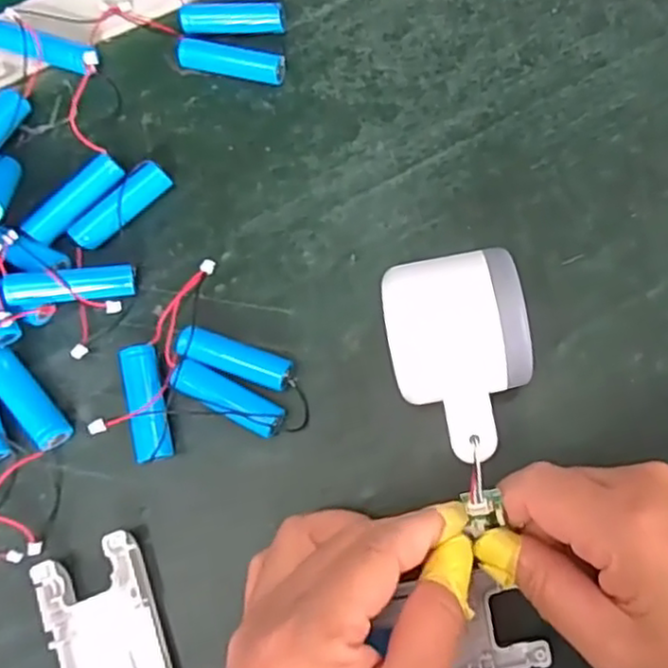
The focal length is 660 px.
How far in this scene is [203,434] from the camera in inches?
12.53

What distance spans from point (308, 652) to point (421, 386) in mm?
100

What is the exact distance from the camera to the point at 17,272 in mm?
332

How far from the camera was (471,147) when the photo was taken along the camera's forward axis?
1.050 ft

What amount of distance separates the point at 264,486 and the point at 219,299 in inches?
3.51

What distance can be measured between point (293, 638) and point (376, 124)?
234mm

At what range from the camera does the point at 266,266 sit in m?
0.327

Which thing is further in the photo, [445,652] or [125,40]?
[125,40]

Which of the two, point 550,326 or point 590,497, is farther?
point 550,326

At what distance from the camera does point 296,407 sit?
0.312 m

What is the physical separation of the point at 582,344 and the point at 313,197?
148mm

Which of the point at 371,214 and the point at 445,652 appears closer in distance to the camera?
the point at 445,652

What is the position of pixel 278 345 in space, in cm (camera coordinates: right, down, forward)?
(-2.2, 0.4, 31.8)

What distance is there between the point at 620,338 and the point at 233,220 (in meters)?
0.193

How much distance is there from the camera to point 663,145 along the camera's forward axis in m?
0.303

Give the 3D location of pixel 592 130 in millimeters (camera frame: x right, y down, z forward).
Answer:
(131, -104, 311)

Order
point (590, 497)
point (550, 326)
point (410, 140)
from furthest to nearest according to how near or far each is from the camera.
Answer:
point (410, 140)
point (550, 326)
point (590, 497)

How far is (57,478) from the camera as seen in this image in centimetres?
32.4

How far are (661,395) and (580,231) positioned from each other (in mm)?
86

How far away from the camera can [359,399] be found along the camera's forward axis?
0.308 metres

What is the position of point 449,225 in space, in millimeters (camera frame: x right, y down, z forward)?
(58, -53, 315)

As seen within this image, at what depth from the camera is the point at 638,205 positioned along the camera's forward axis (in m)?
0.299

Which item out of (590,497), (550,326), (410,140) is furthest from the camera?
(410,140)
